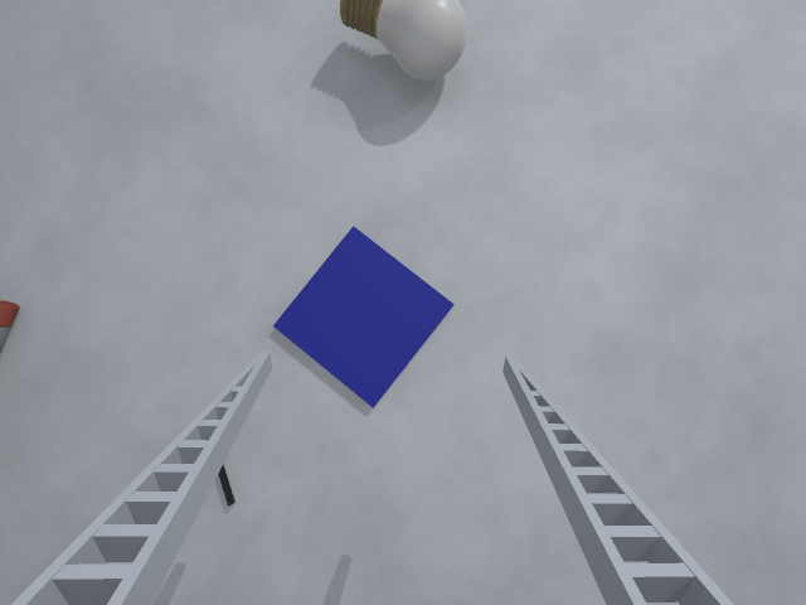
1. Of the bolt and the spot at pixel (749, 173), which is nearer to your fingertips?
I'd say the bolt.
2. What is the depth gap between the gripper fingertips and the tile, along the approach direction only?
Still 9 centimetres.
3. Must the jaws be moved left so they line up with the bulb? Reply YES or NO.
NO
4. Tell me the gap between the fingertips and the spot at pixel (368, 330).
Roughly 10 centimetres.
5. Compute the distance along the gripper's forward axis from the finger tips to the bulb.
Around 14 centimetres forward.
